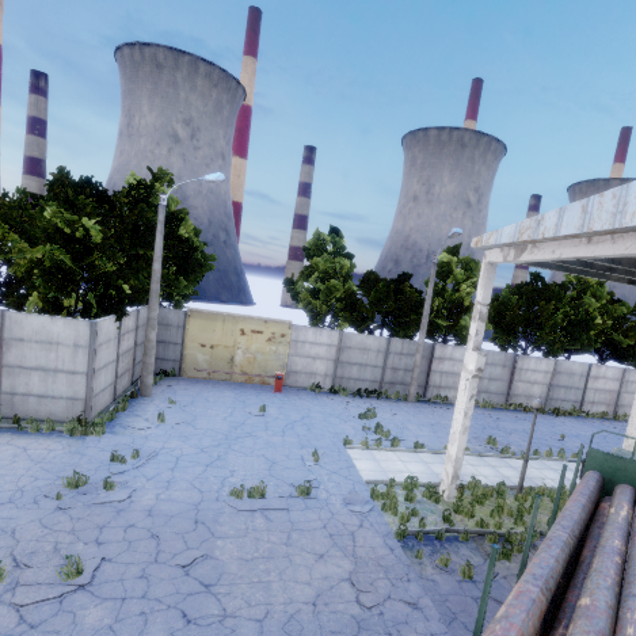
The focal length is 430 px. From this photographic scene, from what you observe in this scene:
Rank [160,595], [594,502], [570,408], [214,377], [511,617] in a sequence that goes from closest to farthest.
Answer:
[511,617]
[594,502]
[160,595]
[214,377]
[570,408]

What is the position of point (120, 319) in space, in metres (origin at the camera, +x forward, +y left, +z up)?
(18.26, 7.86, -0.17)

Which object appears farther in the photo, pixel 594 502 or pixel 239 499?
pixel 239 499

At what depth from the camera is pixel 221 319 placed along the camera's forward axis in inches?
984

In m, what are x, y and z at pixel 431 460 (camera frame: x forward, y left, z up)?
(16.58, -4.58, -5.74)

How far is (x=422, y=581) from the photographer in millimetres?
9074

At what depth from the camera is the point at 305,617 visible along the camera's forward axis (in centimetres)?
772

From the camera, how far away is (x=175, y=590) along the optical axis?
8151mm

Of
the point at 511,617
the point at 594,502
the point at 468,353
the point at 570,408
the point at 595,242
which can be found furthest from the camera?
the point at 570,408

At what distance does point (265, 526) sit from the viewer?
10643mm

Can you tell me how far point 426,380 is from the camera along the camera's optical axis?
27.0 m

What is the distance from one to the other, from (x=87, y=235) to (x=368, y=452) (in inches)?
544

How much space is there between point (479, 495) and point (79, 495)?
37.6 ft

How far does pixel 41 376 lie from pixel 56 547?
8285 mm

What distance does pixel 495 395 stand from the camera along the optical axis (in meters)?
27.9

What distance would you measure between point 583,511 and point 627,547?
2.19 ft

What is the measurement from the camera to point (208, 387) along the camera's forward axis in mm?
23480

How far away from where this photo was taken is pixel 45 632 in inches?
275

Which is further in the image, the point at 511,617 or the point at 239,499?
the point at 239,499

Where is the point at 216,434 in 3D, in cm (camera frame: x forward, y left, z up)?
(1663, 381, -453)

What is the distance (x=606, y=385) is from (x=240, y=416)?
2620 centimetres

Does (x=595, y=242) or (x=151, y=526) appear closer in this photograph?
(x=595, y=242)

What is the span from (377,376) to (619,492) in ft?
66.8
